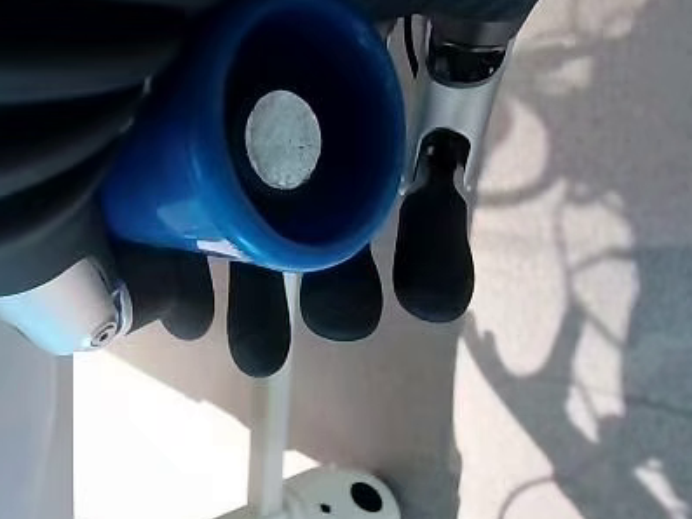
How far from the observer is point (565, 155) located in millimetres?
513

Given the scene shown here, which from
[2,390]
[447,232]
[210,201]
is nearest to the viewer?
[210,201]

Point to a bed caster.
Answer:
(349, 509)

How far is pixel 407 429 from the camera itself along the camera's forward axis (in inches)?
23.57

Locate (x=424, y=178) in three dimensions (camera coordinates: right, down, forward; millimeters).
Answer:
(17, -18, 127)

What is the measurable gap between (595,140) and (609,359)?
0.606ft

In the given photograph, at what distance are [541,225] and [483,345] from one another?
12.3cm

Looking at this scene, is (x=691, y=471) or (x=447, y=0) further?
(x=691, y=471)

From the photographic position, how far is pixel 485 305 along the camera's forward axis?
0.549 meters

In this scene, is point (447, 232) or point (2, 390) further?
point (2, 390)

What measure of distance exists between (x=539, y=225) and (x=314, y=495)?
0.365 metres

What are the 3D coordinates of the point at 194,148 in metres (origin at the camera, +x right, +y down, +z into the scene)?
(-0.017, -0.013, 0.062)

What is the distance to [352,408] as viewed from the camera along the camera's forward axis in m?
0.634

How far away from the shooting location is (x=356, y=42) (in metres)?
0.074

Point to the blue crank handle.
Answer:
[271, 140]

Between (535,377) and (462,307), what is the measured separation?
443mm

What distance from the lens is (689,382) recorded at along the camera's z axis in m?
0.471

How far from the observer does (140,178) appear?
0.232 ft

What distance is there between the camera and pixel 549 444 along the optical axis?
20.62 inches
